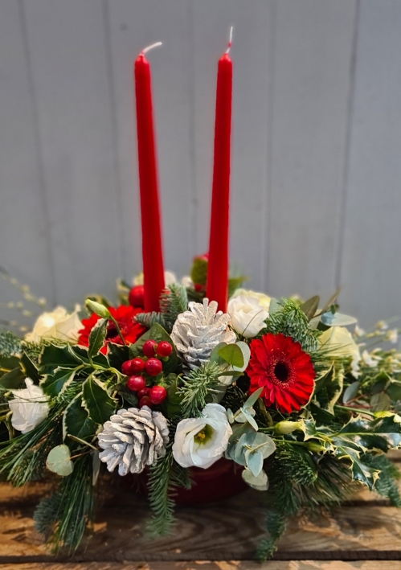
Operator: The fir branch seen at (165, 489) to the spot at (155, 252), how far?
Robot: 21.1 cm
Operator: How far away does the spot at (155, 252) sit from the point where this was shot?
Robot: 56.4 cm
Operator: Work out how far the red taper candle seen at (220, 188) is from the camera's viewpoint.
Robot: 53.6 cm
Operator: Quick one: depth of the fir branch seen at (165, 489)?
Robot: 51.9 cm
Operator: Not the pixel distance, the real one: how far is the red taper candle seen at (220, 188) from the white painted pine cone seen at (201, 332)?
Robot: 12.9 cm
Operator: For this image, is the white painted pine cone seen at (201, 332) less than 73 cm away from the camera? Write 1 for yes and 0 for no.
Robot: 1
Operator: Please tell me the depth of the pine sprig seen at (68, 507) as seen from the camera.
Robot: 54.6 cm
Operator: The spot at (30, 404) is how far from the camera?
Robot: 52.2 cm
